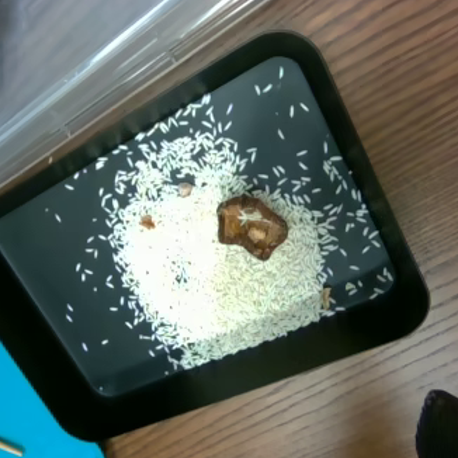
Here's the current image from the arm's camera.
[request] Does the end effector need a leftward or rightward shift to align with the black tray located at (x=100, y=409)?
[reply] left
[request] Approach-axis distance from fingertips to the black tray located at (x=100, y=409), please.
[reply] about 20.4 cm
